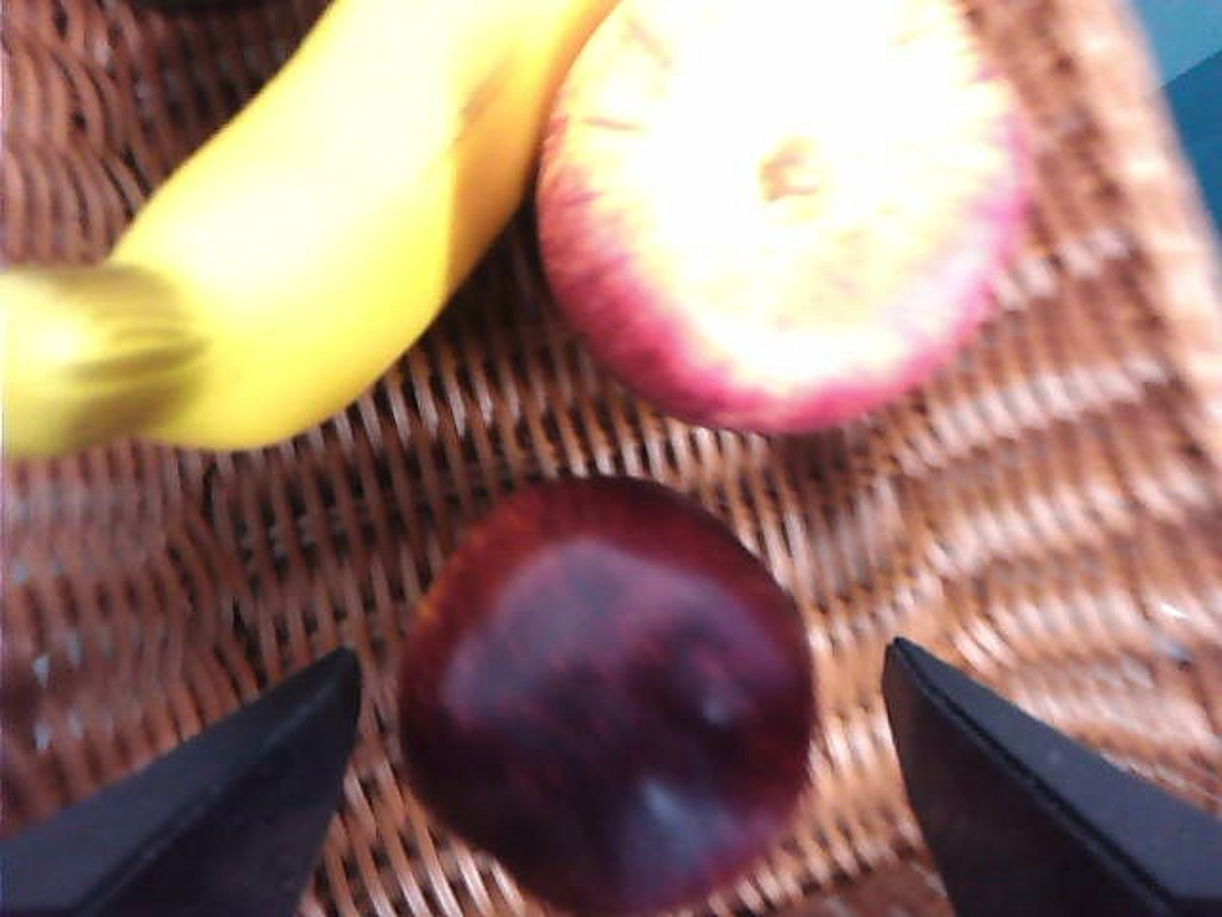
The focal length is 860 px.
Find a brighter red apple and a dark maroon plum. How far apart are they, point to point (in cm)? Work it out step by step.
Brighter red apple: at (783, 182), depth: about 11.2 cm
Dark maroon plum: at (608, 702), depth: about 10.7 cm
Gap in the image plane: about 6.9 cm
Depth gap = 11.2 - 10.7 = 0.5 cm
Straight-line distance = sqrt(gap in the image plane^2 + depth gap^2) = sqrt(6.9^2 + 0.5^2) = 6.9 cm
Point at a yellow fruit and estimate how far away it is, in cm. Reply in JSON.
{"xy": [308, 243], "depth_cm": 10.6}
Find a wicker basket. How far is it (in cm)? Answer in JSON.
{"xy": [1020, 520], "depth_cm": 15.9}
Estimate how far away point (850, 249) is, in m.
0.113
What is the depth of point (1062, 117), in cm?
13.8
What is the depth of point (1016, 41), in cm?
13.9
